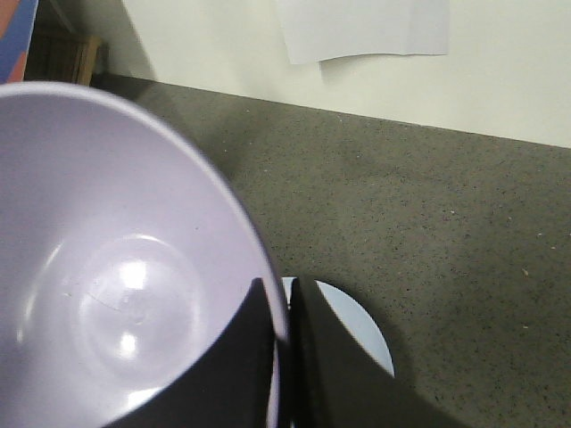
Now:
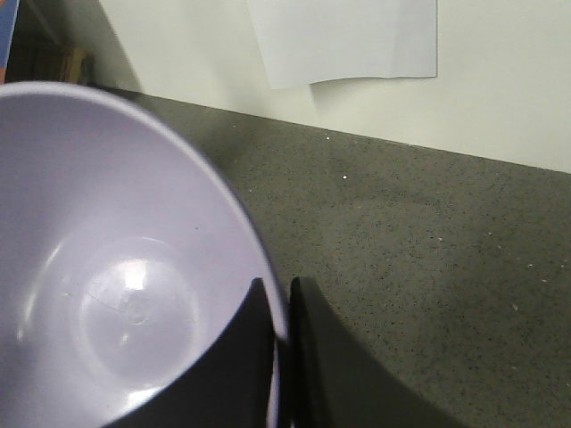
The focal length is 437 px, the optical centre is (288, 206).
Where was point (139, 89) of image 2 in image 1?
[153, 77]
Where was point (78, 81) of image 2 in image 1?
[93, 70]
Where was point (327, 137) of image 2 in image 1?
[340, 120]
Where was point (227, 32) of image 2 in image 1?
[243, 17]
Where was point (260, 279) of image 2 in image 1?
on the gripper
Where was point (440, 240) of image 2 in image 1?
[452, 213]
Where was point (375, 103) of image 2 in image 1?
[387, 85]
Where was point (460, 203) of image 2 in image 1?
[471, 179]
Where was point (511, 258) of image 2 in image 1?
[521, 228]
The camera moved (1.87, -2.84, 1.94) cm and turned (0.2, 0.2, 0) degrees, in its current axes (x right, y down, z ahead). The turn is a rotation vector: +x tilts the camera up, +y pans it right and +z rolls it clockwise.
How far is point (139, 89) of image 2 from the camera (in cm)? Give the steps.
Same point in image 1: (153, 77)
Lens distortion: small
Corrected for the turn = (153, 77) rotated by (-0.2, -0.2, 0) degrees = (151, 79)
Shift in x = 151 − 139 = 12 px
Pixels from centre = 151 − 288 = -137 px
Depth = (focal length × move right − pixels from centre × move ahead) / shift = (437 × 1.87 − (-137) × 1.94) / 12 = (817.19 − (-265.78)) / 12 = 1082.97 / 12 = 90.2 cm
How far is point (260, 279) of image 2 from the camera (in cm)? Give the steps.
Same point in image 1: it moves with the camera, so can't triangulate
Estimated depth ≈ 11.4 cm
